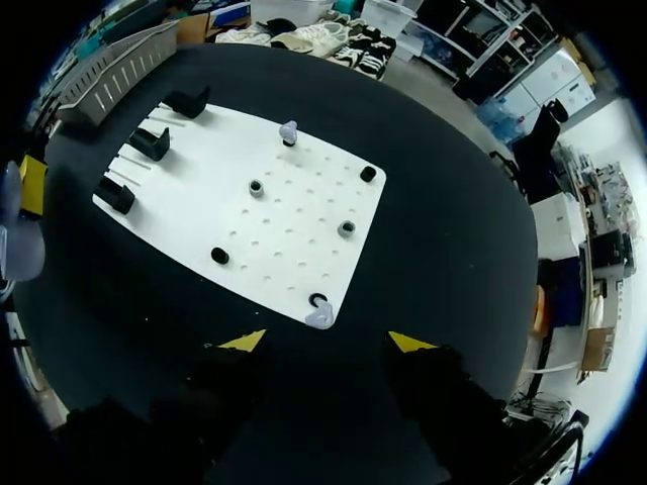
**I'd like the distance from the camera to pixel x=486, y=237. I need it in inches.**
around 9.2 inches

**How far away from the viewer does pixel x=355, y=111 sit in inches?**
around 8.6 inches

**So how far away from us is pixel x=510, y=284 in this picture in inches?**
around 9.2 inches

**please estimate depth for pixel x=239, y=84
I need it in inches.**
around 7.6 inches

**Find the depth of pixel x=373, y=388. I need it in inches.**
around 6.5 inches

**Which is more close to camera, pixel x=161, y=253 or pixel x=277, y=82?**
pixel x=161, y=253

